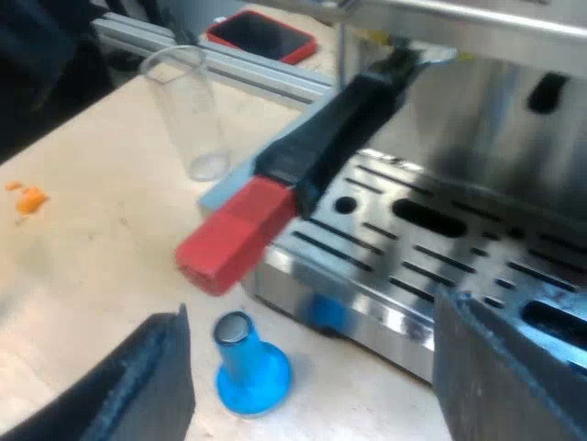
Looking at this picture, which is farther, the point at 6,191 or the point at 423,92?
the point at 6,191

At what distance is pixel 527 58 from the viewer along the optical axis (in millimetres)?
214

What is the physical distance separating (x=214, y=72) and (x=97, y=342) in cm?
36.6

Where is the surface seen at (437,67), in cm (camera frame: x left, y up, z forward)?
(-8.5, 10.2, 35.2)

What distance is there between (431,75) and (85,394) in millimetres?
324

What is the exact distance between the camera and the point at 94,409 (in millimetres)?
76

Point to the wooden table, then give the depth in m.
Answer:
(92,238), 0.502 m

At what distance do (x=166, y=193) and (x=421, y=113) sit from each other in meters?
0.264

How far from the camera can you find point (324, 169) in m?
0.240

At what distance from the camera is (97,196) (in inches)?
21.52

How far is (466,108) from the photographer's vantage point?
0.360 meters

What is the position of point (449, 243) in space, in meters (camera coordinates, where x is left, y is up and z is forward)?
(-0.097, -0.009, 0.366)

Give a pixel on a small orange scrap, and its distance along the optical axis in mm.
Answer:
(27,197), 544 mm

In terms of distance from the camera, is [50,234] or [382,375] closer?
[382,375]

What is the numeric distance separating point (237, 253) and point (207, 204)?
23.0 cm

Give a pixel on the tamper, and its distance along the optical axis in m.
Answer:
[248,367], 0.338 m

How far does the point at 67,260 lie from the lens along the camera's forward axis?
485mm

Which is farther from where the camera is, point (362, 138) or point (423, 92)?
point (423, 92)

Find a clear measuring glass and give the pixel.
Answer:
(188, 110)

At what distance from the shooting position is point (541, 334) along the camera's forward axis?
0.310 m

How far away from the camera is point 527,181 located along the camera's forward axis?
36.6 cm
